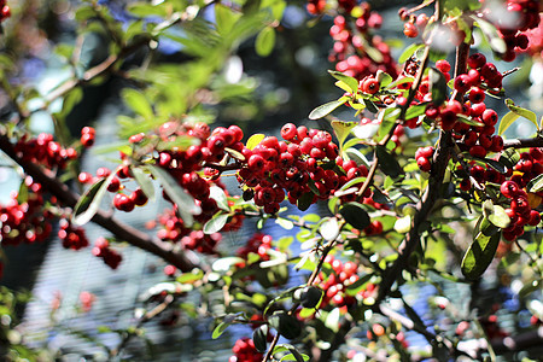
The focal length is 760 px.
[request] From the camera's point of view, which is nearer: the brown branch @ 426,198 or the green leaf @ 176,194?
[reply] green leaf
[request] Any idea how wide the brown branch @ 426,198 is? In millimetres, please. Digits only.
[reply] 7
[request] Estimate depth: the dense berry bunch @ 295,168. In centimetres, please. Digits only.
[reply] 33.6
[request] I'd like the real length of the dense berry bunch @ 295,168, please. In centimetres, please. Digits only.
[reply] 5.6
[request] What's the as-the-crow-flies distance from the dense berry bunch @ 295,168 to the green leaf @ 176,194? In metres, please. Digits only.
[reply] 0.058
